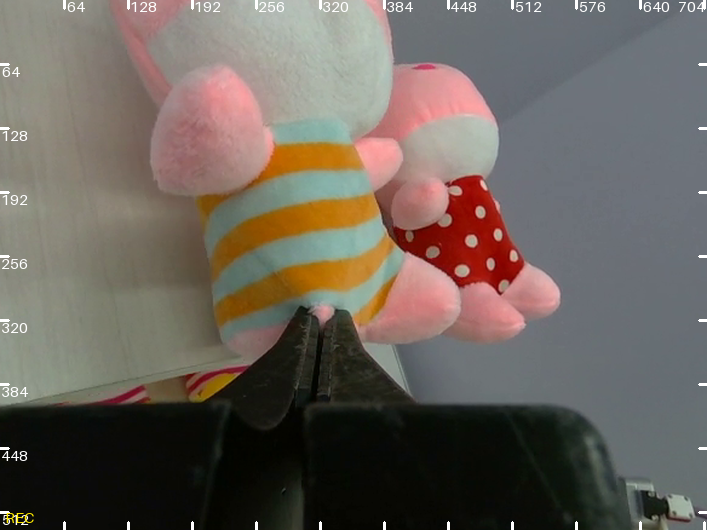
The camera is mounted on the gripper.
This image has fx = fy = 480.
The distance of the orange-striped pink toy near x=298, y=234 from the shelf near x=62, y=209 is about 90 mm.
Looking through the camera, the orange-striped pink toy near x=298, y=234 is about 144 mm away.
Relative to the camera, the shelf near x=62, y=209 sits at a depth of 165 mm.
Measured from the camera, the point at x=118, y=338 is 163 mm away.
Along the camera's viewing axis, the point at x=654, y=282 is 665 mm out.
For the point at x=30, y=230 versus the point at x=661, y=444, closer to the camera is the point at x=30, y=230.
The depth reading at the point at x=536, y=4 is 546 mm.
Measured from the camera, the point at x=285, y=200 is 143 mm away.
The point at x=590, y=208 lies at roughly 715 mm from the camera.
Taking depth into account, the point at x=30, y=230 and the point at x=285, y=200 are 88 mm apart.
